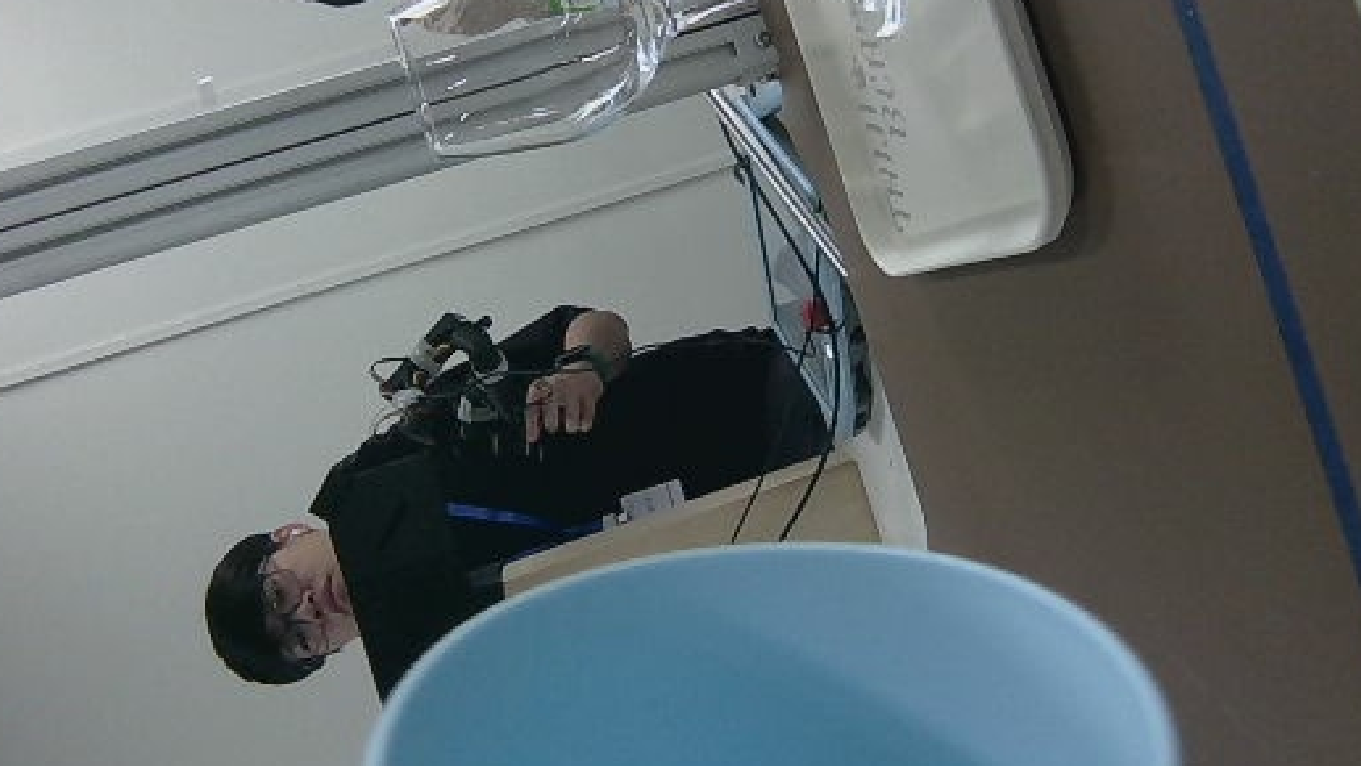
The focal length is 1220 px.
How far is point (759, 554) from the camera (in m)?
0.196
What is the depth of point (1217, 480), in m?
0.371
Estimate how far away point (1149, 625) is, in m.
0.450
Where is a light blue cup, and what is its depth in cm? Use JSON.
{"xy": [854, 764], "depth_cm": 19.1}
